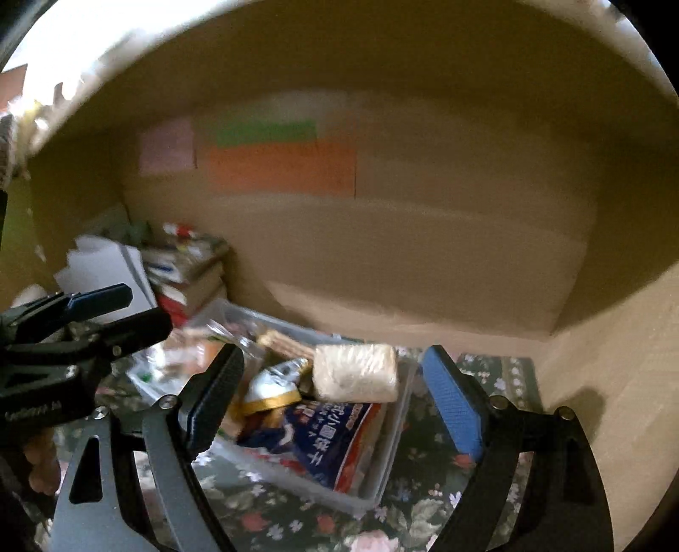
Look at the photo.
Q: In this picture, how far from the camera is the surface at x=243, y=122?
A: 0.274 m
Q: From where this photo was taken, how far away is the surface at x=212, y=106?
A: 0.268 m
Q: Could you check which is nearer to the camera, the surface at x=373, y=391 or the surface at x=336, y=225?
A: the surface at x=373, y=391
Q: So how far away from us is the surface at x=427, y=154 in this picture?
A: 0.242 m
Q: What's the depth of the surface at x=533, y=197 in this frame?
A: 0.222 m
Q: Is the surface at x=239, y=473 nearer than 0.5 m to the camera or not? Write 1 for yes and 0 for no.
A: 1
